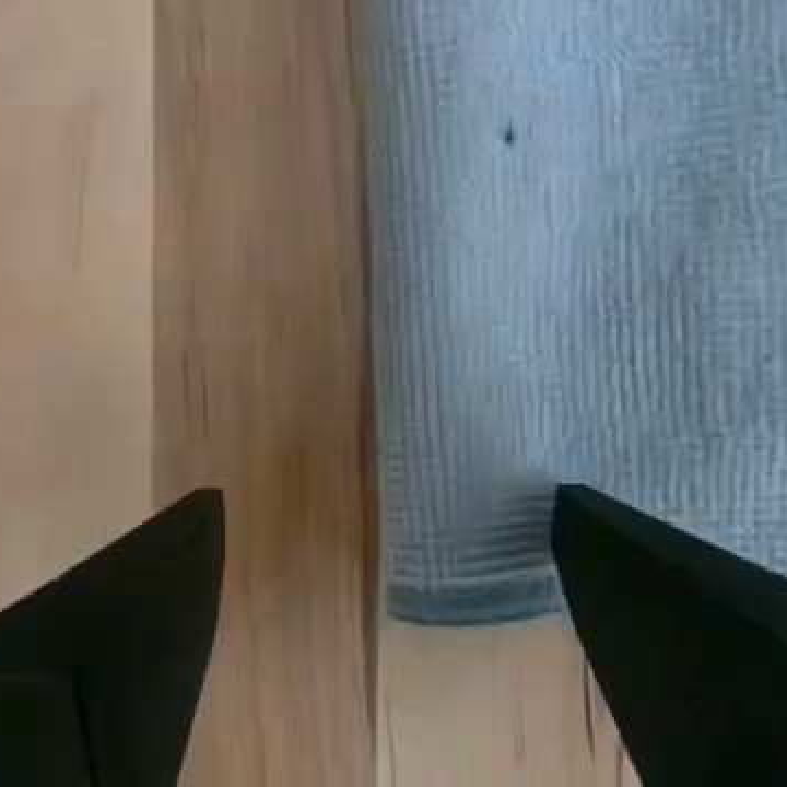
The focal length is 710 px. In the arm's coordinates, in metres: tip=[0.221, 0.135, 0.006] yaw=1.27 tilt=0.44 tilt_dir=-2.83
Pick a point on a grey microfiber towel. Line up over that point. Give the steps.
Grey microfiber towel: at (694, 182)
Going straight down, the gripper lands at: (409, 503)
Gap right in the image ~ 0.045 m
Gap up in the image ~ 0.053 m
Image right, in the arm's axes = (cos(yaw), sin(yaw)) = (cos(1.27), sin(1.27)) = (0.296, 0.955)
Image up, in the arm's axes = (-sin(yaw), cos(yaw)) = (-0.955, 0.296)
Move = gap right * image right + gap up * image up = 0.045 * (0.296, 0.955) + 0.053 * (-0.955, 0.296) = (-0.037, 0.059) m
New position = tip + move = (0.221, 0.135) + (-0.037, 0.059) = (0.184, 0.194) m
Length of the move = sqrt((-0.037)**2 + 0.059**2) = 0.070 m
Lined up already (within 0.02 m)? 0.070 >= 0.02, so no
